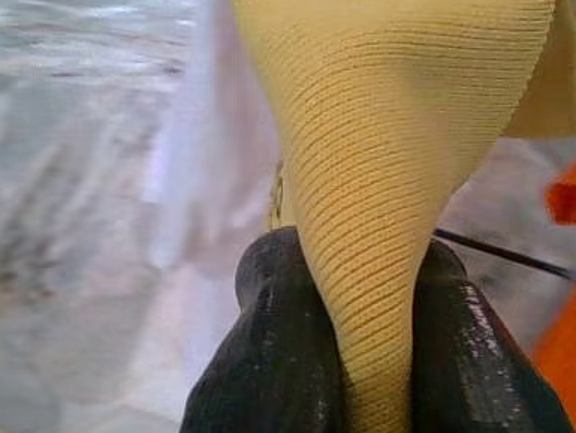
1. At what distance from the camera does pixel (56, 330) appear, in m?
0.923m
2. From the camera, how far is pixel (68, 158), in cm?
123.2cm
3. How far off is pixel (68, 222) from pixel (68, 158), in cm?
19.3cm
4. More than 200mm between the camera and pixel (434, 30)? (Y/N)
N
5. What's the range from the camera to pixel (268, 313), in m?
0.064m
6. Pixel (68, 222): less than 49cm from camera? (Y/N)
N
